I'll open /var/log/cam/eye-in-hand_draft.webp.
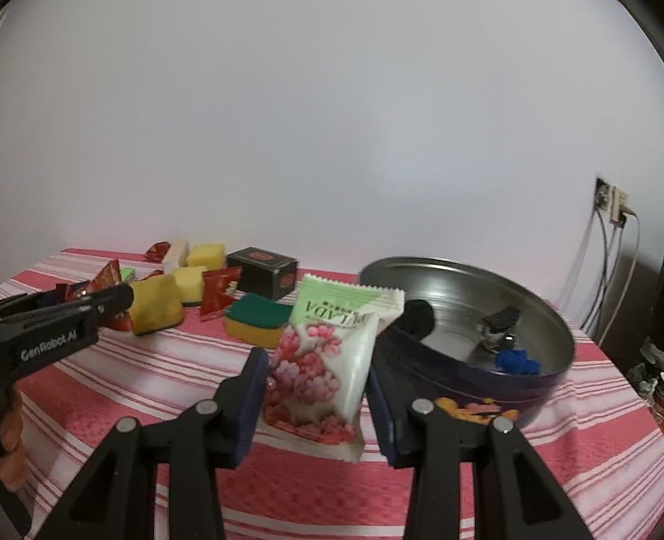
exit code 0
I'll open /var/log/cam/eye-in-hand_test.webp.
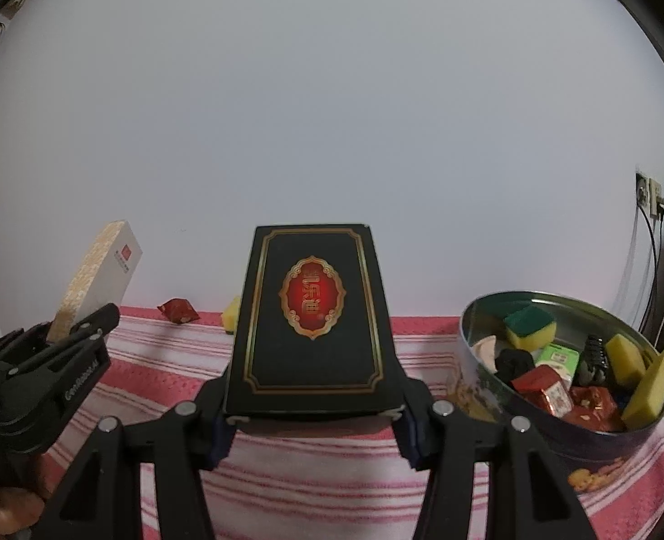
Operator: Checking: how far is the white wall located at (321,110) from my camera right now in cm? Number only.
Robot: 29.7
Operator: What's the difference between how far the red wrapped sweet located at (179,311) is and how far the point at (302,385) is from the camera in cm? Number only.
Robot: 27.7
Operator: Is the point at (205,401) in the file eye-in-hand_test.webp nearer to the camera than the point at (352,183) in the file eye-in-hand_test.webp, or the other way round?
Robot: point at (205,401) in the file eye-in-hand_test.webp
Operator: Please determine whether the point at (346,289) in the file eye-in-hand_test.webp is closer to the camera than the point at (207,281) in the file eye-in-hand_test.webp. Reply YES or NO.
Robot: YES.
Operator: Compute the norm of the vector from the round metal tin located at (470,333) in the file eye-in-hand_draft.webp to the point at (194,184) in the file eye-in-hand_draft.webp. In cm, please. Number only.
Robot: 47.6
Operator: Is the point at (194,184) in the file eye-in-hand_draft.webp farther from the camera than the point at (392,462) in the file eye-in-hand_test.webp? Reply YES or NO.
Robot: YES.
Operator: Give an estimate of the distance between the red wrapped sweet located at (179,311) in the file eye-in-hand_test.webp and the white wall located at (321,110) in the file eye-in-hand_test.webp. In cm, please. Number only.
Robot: 33.3
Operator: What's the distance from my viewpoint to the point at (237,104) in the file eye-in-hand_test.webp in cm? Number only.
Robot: 29.0
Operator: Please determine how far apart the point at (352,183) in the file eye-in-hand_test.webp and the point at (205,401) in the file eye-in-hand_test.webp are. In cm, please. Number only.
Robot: 30.2
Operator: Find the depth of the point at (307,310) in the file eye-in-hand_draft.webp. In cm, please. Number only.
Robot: 11.3
